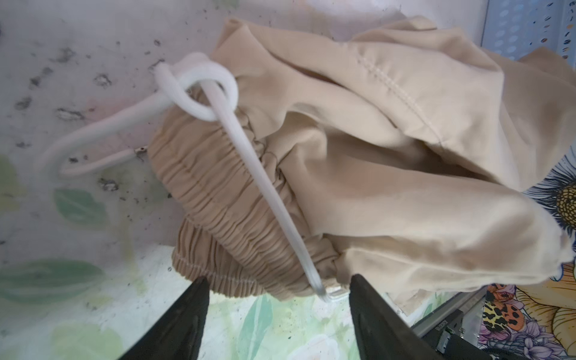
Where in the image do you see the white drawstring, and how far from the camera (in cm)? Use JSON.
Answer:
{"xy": [248, 158], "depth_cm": 6.5}

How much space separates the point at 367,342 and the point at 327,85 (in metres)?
0.097

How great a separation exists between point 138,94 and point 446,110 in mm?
155

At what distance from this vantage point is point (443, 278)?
0.107 metres

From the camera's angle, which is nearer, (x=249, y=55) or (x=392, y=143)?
(x=249, y=55)

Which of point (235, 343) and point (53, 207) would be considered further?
point (235, 343)

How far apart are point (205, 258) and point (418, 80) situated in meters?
0.122

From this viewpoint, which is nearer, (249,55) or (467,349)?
(249,55)

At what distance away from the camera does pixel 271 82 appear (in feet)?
0.244

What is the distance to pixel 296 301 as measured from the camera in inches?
6.83

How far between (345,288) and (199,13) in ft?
0.515

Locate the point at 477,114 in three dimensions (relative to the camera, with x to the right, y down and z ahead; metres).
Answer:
(0.103, -0.029, 0.106)

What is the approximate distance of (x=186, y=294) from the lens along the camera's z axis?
8.1cm

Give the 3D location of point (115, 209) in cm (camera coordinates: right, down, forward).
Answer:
(-8.3, 1.7, 10.1)

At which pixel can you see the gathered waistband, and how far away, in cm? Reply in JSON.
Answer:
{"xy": [224, 214], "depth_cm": 8.0}

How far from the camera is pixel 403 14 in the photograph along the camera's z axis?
214 millimetres

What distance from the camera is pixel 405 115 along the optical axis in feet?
0.316

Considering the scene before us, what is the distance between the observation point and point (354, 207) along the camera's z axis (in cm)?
8.8

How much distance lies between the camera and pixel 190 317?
0.076 m
